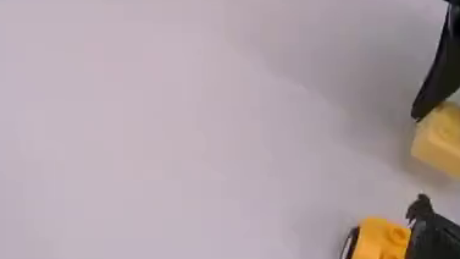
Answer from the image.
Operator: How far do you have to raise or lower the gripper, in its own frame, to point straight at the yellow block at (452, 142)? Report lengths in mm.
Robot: Down: 86mm.
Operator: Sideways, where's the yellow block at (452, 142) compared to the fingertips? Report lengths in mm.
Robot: Right: 160mm.
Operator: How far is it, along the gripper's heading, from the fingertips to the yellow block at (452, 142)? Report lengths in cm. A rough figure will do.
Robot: 16cm.
